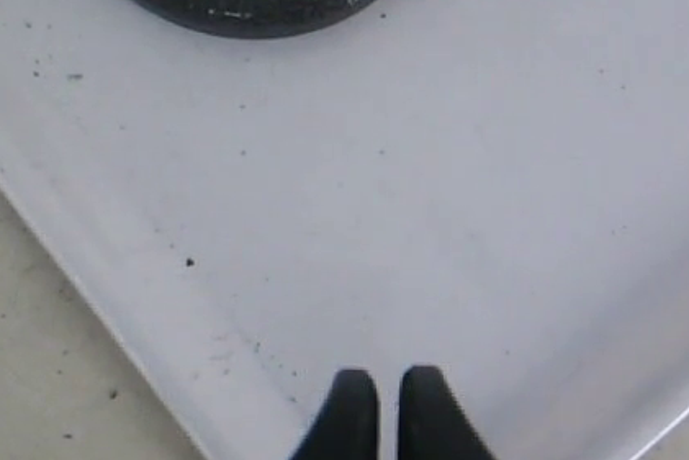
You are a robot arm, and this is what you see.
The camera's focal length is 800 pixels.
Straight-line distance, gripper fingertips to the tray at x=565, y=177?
9 centimetres away.
